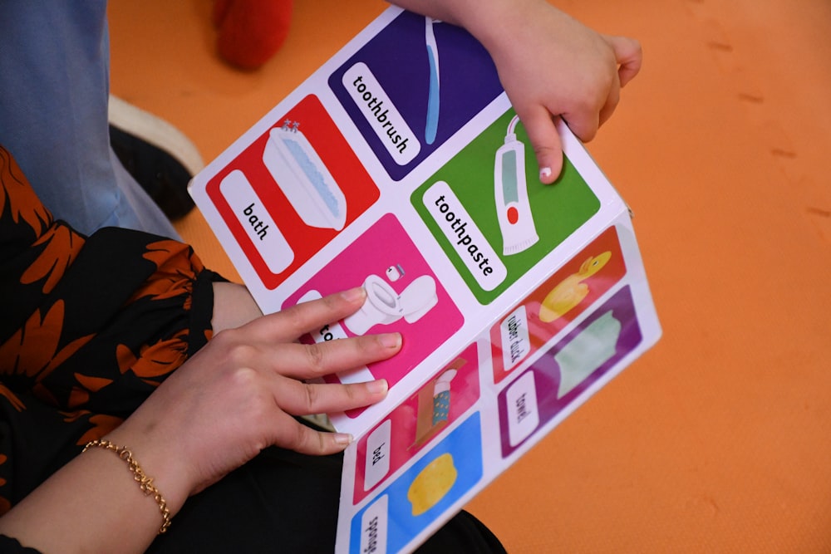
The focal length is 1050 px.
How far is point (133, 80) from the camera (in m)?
1.171
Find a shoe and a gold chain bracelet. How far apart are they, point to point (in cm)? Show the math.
Shoe: pixel (155, 156), depth: about 103.9 cm
Gold chain bracelet: pixel (138, 478), depth: about 58.0 cm
Difference in the image plane: about 25.4 cm
Depth difference = 103.9 - 58.0 = 45.9 cm
Total distance = sqrt(difference in the image plane^2 + depth difference^2) = sqrt(25.4^2 + 45.9^2) = 52.5 cm
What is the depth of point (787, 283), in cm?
108.8
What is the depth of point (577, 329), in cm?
54.9
